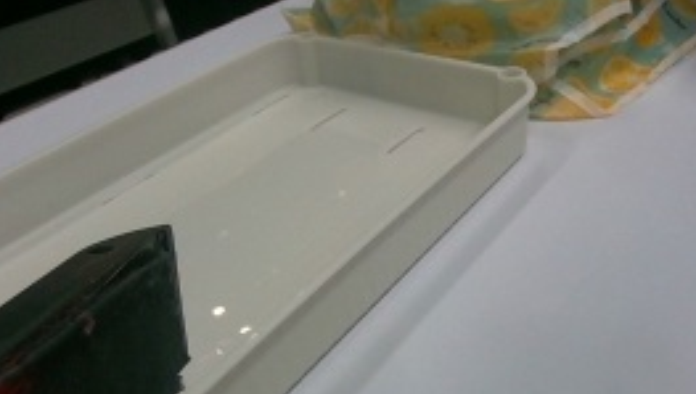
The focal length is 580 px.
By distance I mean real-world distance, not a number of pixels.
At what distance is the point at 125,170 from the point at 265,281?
0.14 meters

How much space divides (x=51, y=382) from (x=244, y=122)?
0.35 meters

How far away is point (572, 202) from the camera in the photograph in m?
0.28

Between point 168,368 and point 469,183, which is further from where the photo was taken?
point 469,183

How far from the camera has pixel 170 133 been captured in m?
0.38

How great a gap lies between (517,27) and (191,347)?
24.3cm

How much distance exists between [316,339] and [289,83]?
250 millimetres

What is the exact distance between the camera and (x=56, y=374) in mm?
65

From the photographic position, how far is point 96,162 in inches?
13.71

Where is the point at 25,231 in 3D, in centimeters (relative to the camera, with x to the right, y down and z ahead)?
(-17.3, 1.9, 32.9)

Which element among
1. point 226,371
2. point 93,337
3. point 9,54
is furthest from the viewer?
point 9,54

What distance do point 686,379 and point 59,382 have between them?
200 mm

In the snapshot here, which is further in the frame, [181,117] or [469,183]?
[181,117]

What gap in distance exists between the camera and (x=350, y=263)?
8.72 inches

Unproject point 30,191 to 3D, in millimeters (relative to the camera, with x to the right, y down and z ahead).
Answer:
(-168, -2, 327)

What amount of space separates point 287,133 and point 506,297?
0.20 metres

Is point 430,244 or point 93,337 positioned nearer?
point 93,337

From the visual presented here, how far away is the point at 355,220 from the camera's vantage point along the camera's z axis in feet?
0.96

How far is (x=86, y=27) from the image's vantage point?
191.6 cm

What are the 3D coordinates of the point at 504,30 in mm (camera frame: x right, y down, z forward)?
(91, -97, 332)

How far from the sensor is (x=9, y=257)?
319mm

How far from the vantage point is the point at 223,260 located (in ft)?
0.94

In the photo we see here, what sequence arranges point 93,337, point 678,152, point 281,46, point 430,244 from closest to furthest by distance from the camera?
1. point 93,337
2. point 430,244
3. point 678,152
4. point 281,46
